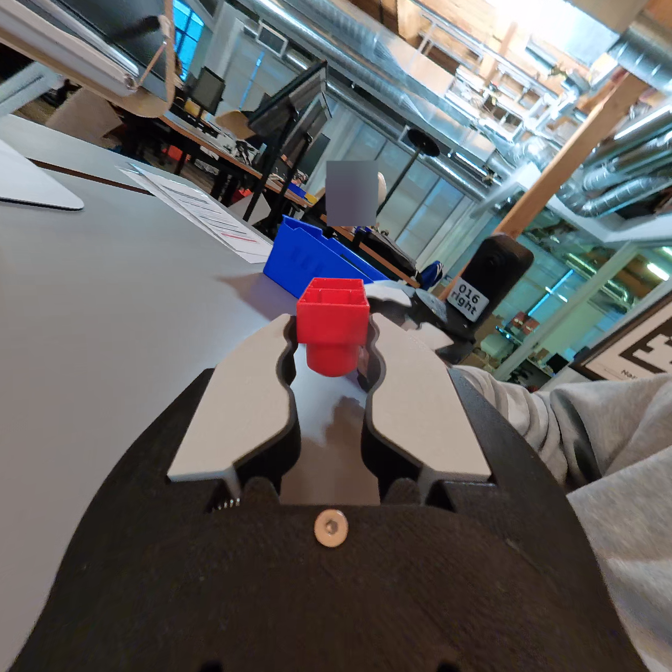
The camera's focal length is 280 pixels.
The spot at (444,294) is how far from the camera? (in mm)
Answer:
2799
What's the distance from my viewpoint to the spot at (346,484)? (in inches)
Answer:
8.6
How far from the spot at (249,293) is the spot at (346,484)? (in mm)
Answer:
279
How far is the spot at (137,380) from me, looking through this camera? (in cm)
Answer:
18.4
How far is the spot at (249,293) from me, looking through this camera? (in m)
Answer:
0.394
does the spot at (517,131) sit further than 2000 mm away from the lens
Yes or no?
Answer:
Yes
